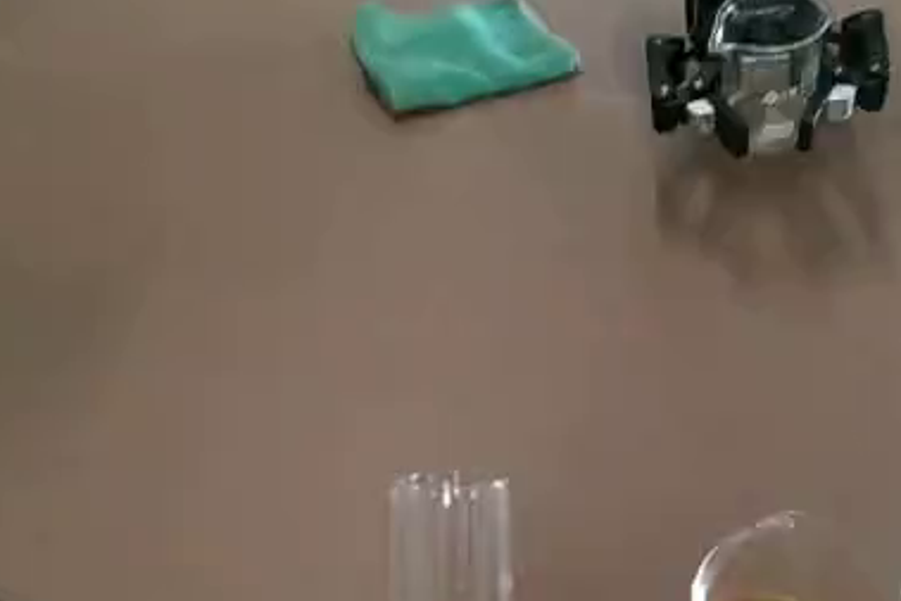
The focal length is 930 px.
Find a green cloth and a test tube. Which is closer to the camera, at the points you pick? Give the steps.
Green cloth: at (452, 55), depth ≈ 65.9 cm
Test tube: at (452, 578), depth ≈ 13.3 cm
Depths: 13.3 < 65.9
Answer: test tube
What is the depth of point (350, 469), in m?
0.458
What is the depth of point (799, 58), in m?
0.522
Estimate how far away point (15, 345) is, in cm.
50.5
